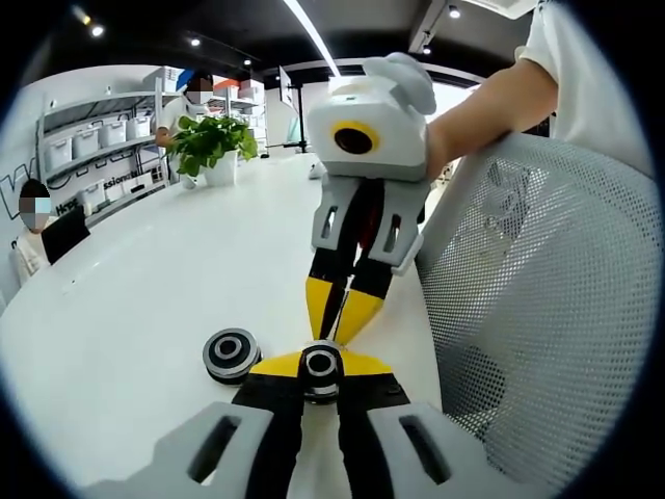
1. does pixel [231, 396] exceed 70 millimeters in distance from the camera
yep
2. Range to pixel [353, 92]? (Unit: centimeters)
9.9 centimeters
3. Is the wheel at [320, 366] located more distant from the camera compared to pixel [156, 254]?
nope
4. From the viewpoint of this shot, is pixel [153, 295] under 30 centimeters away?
yep
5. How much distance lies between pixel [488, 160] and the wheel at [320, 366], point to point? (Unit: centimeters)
26.7 centimeters
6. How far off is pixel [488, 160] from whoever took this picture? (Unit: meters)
0.187 meters
